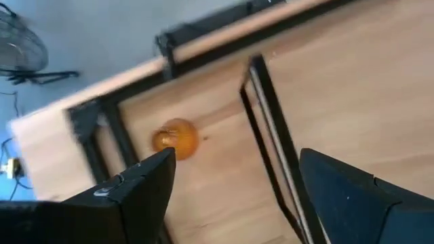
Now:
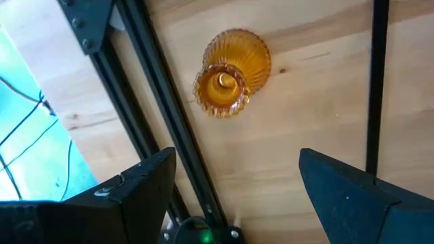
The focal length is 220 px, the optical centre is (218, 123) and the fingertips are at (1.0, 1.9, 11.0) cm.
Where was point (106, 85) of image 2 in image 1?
[88, 163]
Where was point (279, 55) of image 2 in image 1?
[202, 129]
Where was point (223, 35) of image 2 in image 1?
[167, 122]
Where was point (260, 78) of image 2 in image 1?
[191, 142]
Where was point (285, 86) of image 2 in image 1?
[208, 147]
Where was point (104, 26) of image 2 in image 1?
[93, 124]
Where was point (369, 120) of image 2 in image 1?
[264, 161]
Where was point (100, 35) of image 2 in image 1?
[89, 131]
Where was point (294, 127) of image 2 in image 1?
[221, 173]
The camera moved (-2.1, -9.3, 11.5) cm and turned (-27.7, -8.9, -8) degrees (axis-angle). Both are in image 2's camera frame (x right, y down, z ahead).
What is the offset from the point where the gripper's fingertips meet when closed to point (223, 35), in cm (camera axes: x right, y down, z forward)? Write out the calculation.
In image 1: (167, 122)
Lens distortion: small
With the camera's turn undone = (167, 122) rotated by (27.7, 8.9, 8) degrees = (207, 2)
Disparity in y = 2 - 35 = -33 px
Pixels from centre = 2 - 123 = -121 px
Depth = (focal length * move down - pixels from centre * move ahead) / disparity = (220 * (-9.3) - (-121) * 11.5) / (-33) = (-2046 - (-1391.5)) / (-33) = -654.5 / (-33) = 19.8 cm
Right of the camera = (x - centre x) * depth / focal length = (223 - 218) * 19.8 / 220 = 0.5 cm
Down from the camera = (y - centre y) * depth / focal length = (35 - 123) * 19.8 / 220 = -7.9 cm
Offset = (right, down, depth) - fingertips = (0.5, -7.9, 19.8) - (1.0, 1.9, 11.0) = (-0.5, -9.8, 8.8) cm
Is that point where the fingertips would close? no
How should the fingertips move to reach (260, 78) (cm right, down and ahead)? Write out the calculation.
In image 1: (191, 142)
Lens distortion: small
With the camera's turn undone = (191, 142) rotated by (27.7, 8.9, 8) degrees = (230, 29)
Disparity in y = 29 - 78 = -49 px
Pixels from centre = 29 - 123 = -94 px
Depth = (focal length * move down - pixels from centre * move ahead) / disparity = (220 * (-9.3) - (-94) * 11.5) / (-49) = (-2046 - (-1081)) / (-49) = -965 / (-49) = 19.7 cm
Right of the camera = (x - centre x) * depth / focal length = (260 - 218) * 19.7 / 220 = 3.8 cm
Down from the camera = (y - centre y) * depth / focal length = (78 - 123) * 19.7 / 220 = -4.0 cm
Offset = (right, down, depth) - fingertips = (3.8, -4.0, 19.7) - (1.0, 1.9, 11.0) = (2.8, -5.9, 8.7) cm
Is that point where the fingertips would close? no
